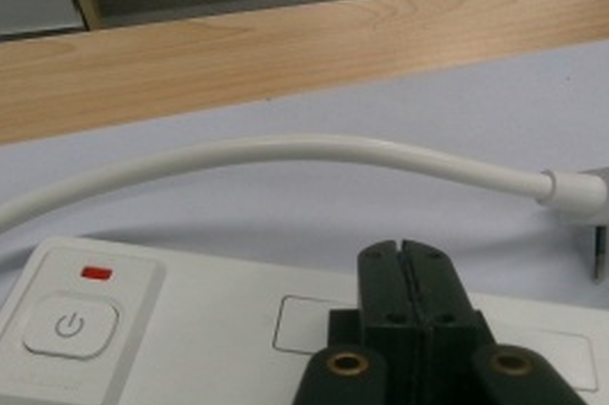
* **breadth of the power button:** 13 mm.
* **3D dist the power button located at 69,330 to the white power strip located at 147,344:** 16 mm.
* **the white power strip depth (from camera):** 109 mm.
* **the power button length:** 18 mm.
